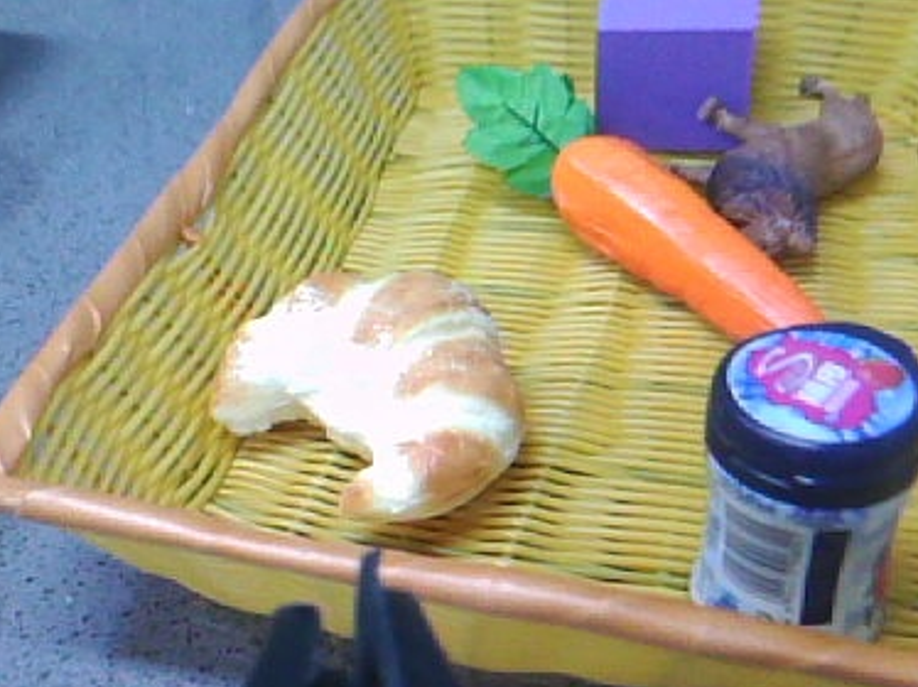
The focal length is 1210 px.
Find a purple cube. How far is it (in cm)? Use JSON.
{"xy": [681, 8], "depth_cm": 47.9}
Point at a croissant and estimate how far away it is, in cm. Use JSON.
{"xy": [391, 359], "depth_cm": 35.3}
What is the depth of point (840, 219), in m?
0.471
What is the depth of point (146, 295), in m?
0.380
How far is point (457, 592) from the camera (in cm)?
26.3
